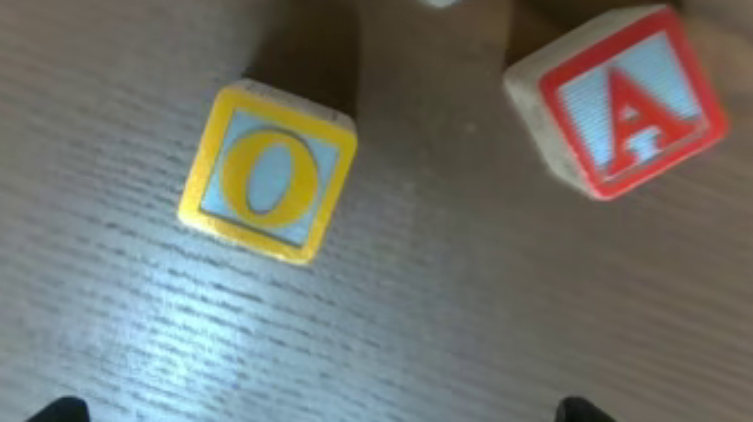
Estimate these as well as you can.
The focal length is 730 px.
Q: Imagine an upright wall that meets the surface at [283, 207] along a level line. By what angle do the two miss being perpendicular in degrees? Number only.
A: 0
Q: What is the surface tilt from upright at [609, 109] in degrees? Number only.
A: 89
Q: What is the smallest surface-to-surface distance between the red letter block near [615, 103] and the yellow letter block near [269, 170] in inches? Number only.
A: 1.4
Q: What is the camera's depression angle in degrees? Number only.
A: 77
